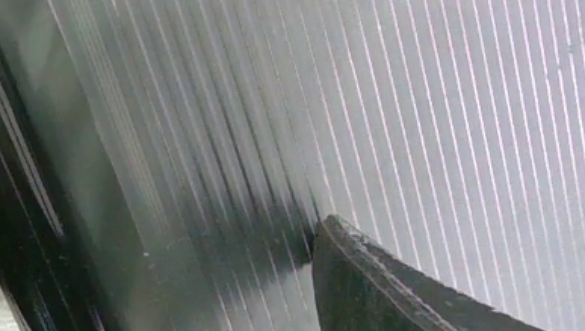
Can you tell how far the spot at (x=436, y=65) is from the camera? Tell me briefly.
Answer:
Close to 6.4 inches.
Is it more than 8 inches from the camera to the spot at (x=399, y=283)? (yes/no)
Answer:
no
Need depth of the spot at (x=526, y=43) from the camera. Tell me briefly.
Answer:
Maybe 7.1 inches.
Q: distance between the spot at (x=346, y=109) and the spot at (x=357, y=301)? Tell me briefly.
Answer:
About 2.0 inches, straight-line.
